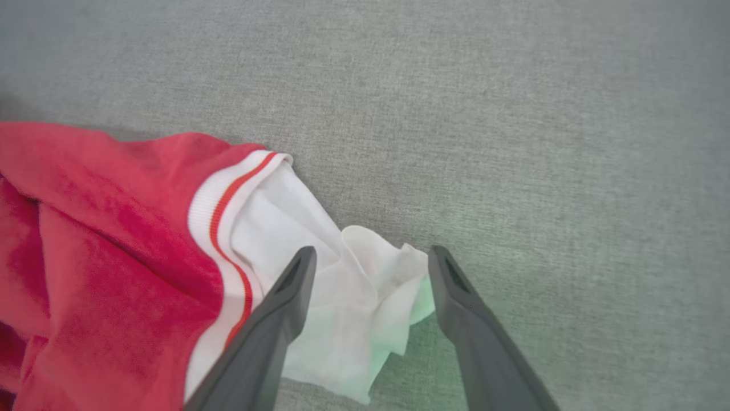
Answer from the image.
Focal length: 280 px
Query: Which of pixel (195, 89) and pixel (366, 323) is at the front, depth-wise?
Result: Pixel (366, 323)
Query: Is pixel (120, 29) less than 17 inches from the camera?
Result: Yes
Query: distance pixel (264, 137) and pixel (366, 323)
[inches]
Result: 4.4 inches
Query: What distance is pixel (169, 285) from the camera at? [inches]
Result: 5.3 inches
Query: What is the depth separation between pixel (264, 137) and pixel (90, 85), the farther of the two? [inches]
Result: 1.1 inches
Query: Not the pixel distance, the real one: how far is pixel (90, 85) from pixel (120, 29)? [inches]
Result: 2.1 inches
